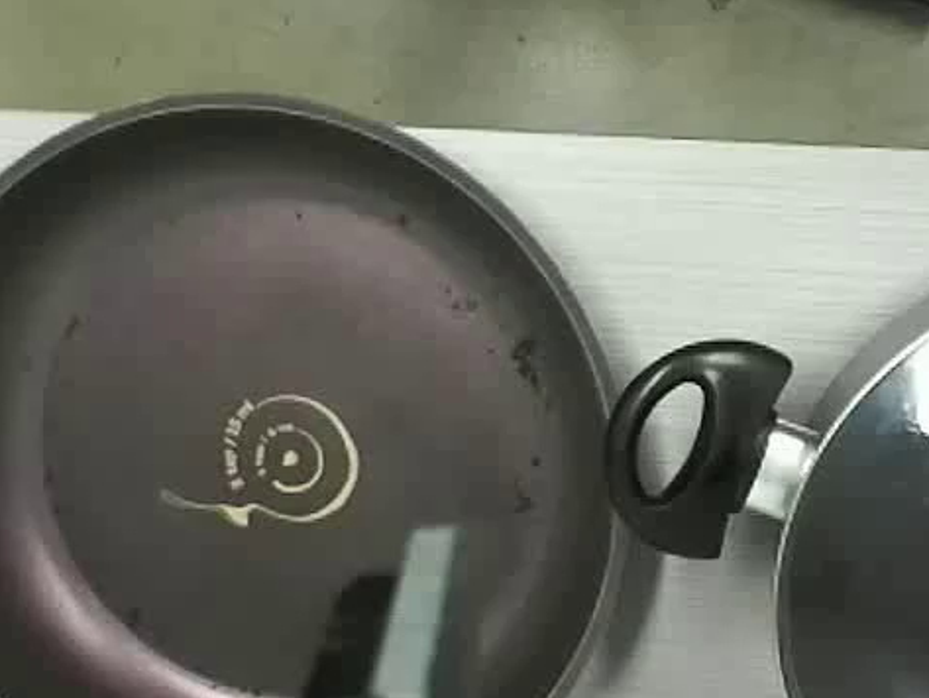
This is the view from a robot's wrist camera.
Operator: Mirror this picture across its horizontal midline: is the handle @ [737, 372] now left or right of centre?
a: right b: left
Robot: a
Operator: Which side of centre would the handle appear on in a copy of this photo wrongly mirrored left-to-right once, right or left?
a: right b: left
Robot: b
